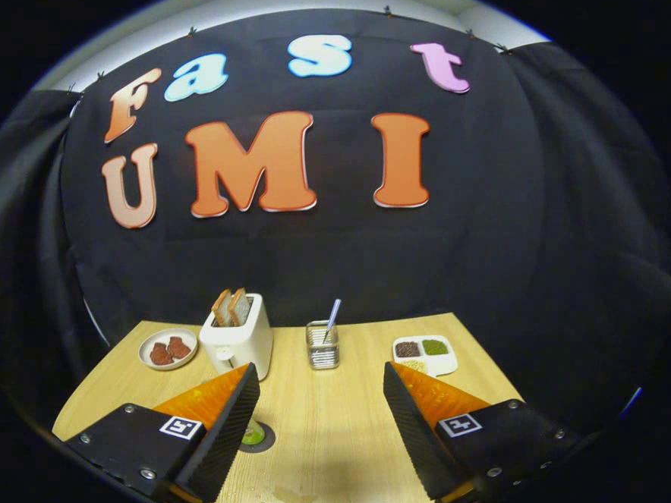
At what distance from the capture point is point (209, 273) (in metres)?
0.65

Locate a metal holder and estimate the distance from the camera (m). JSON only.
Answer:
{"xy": [322, 346], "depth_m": 0.507}

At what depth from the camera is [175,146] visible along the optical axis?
53.4 centimetres

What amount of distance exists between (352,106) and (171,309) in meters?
0.90

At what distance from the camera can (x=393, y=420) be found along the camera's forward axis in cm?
32.6

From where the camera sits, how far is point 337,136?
0.54 meters

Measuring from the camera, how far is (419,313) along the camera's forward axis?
27.41 inches

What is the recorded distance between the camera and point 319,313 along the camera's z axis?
27.03 inches

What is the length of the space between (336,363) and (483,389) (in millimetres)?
335

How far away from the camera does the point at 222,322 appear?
0.46 metres

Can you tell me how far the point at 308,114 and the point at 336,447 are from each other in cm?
78.5

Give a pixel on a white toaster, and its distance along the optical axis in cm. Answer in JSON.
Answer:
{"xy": [239, 340], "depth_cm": 40.8}

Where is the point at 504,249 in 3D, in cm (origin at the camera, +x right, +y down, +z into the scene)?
(51.6, -1.7, 63.6)

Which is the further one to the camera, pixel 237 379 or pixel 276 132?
pixel 276 132

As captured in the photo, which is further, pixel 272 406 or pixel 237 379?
pixel 272 406

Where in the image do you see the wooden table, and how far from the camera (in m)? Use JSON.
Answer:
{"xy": [315, 431], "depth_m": 0.309}

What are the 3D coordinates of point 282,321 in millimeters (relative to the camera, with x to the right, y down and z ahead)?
(-154, 234, 692)

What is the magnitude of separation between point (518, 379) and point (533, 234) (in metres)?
0.71

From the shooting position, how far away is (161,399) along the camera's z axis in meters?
0.33

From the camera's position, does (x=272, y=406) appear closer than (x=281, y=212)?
Yes
